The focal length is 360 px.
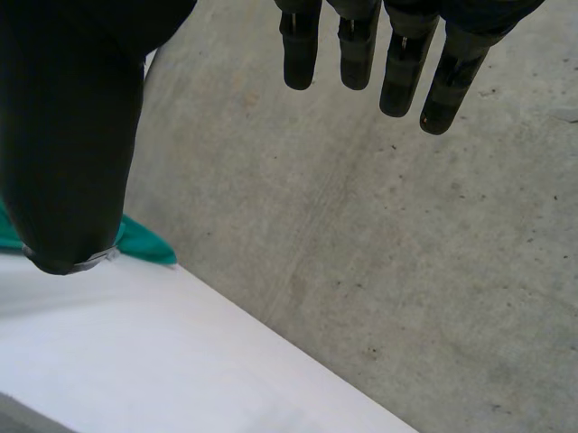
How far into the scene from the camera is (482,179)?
1.947 ft

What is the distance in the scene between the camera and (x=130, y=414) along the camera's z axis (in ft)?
1.184

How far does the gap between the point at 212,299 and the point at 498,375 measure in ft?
1.712

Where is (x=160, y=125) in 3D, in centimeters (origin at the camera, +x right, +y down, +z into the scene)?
(-31.3, -21.9, 88.6)

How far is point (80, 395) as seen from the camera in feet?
1.165

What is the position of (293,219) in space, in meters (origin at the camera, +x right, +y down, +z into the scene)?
(0.015, 0.012, 0.725)

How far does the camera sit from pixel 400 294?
0.631 meters

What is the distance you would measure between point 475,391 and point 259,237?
1.542ft

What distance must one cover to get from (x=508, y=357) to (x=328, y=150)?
1.540ft

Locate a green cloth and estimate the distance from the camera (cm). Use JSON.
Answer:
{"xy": [140, 243], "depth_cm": 73.9}

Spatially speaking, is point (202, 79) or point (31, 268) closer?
point (31, 268)

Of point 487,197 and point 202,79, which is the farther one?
point 202,79

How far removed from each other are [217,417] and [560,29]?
2.496 feet

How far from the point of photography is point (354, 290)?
2.179ft

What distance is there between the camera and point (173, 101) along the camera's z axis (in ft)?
2.870

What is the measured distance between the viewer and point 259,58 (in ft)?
2.579

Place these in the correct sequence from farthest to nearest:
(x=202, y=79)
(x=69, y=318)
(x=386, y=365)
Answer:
1. (x=202, y=79)
2. (x=386, y=365)
3. (x=69, y=318)

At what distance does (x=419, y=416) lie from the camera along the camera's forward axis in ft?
1.978
